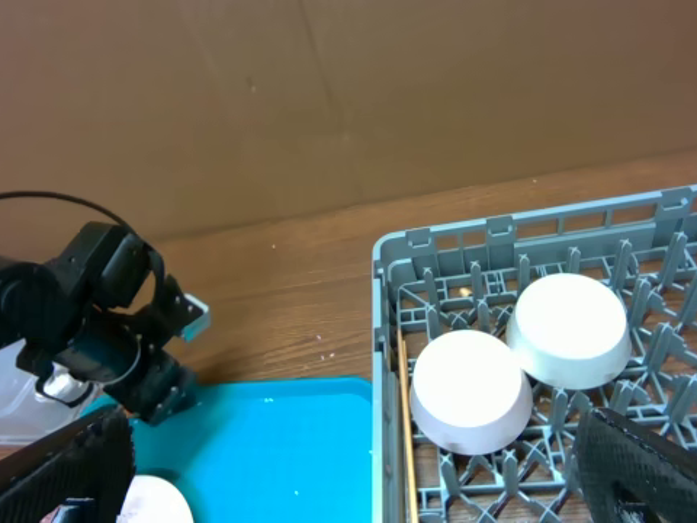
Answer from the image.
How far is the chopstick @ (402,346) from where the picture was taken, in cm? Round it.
56 cm.
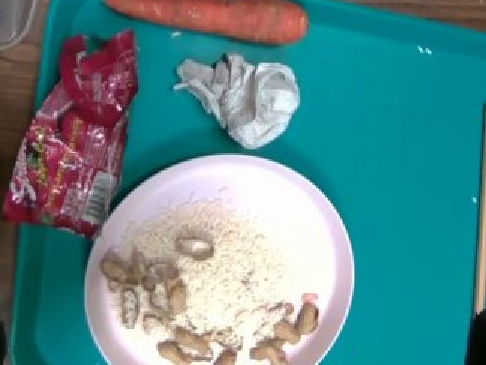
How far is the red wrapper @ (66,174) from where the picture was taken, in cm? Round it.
30 cm.
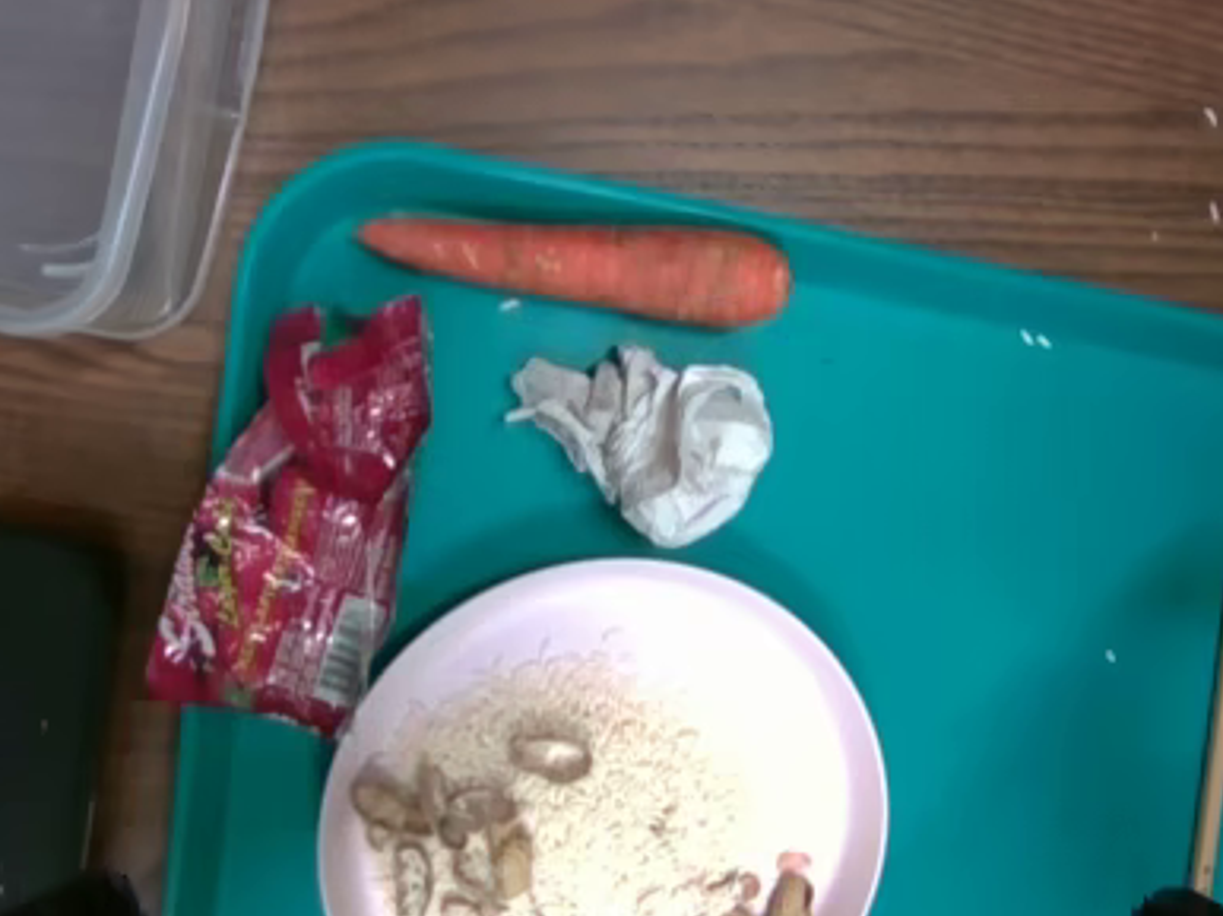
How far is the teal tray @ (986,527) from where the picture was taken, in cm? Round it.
36 cm.
